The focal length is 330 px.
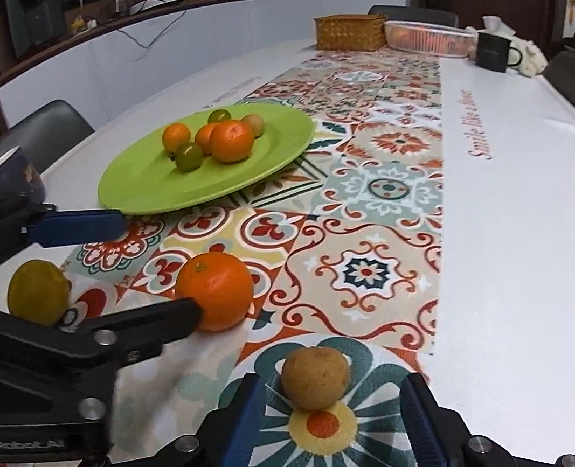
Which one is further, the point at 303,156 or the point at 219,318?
the point at 303,156

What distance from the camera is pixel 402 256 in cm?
19.1

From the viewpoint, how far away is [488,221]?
0.207m

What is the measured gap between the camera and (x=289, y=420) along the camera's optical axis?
0.126m

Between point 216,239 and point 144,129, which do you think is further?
point 144,129

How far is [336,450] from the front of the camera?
113 mm

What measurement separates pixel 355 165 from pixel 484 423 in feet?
0.729

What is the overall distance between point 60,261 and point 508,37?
40.58 inches

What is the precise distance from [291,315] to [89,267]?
0.565 feet

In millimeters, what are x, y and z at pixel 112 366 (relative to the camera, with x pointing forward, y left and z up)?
(84, 54, -37)

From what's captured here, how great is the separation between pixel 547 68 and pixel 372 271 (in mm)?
920

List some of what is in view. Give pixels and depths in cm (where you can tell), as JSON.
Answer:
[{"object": "dark mug", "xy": [12, 176]}, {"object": "yellow fruit", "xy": [37, 291]}, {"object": "small brown fruit", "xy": [316, 377], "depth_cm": 11.7}, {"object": "wicker basket", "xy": [351, 32], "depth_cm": 73.1}, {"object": "black mug", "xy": [492, 52], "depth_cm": 59.2}, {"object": "pink basket", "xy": [428, 36], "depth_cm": 68.7}]

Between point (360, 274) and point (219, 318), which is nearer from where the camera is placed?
point (219, 318)

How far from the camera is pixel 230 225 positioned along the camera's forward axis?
0.768 feet

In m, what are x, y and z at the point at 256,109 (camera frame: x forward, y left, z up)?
(0.371, 0.039, 0.146)

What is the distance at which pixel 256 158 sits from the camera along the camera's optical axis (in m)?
0.296

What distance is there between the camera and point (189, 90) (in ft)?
2.011

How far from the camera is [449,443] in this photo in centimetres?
6.5
